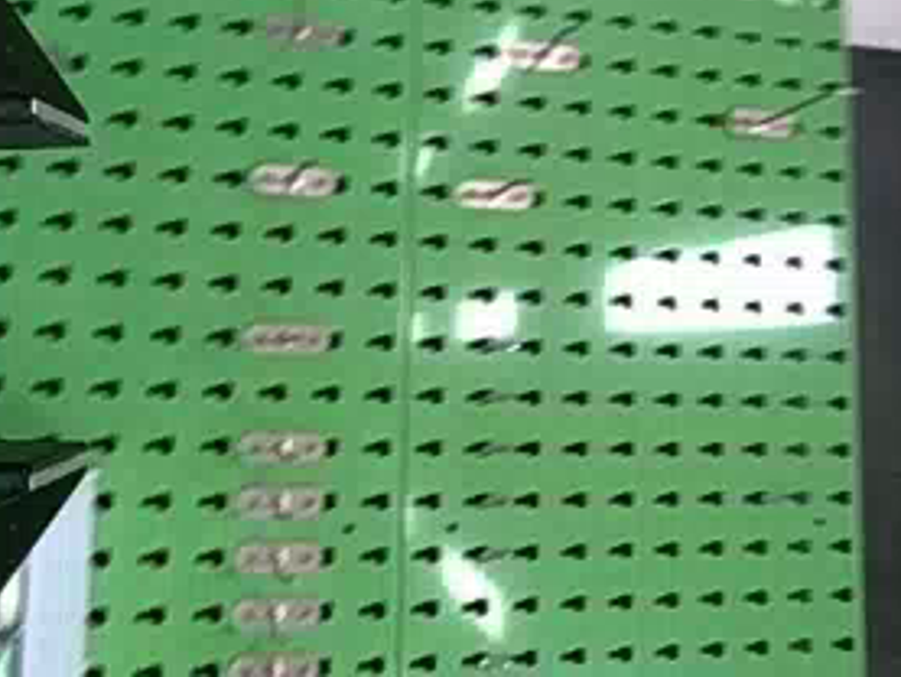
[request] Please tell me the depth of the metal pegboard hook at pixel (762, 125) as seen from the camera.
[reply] Around 0.757 m.
